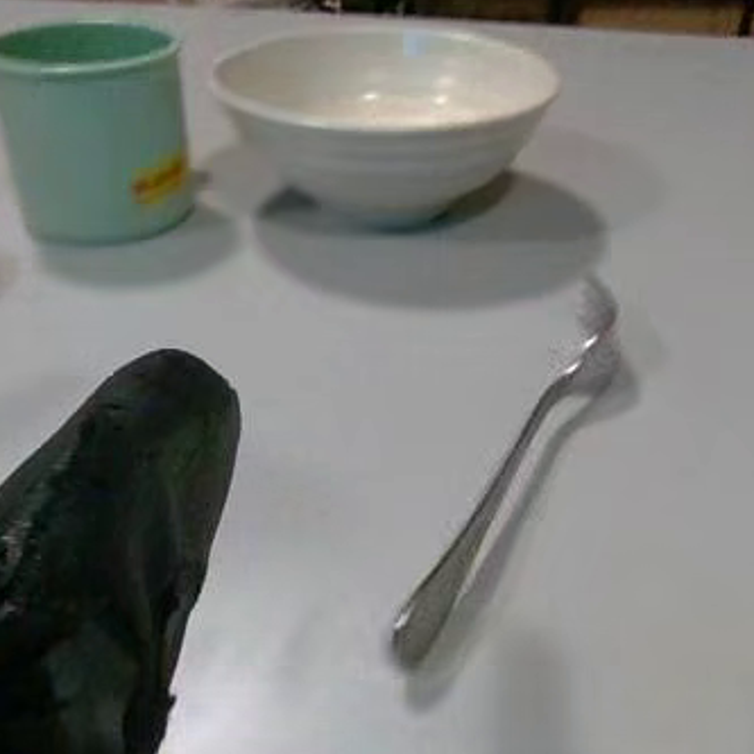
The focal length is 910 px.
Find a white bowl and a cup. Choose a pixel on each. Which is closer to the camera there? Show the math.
White bowl: at (327, 84), depth ≈ 46.1 cm
Cup: at (84, 91), depth ≈ 34.8 cm
Compare the depths: 34.8 < 46.1
Closer: cup
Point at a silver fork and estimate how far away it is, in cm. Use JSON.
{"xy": [589, 372], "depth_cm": 31.9}
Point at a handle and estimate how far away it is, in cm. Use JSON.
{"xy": [422, 617], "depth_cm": 22.4}
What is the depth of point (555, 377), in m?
0.312
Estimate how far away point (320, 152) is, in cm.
34.9
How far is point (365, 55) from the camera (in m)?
0.465
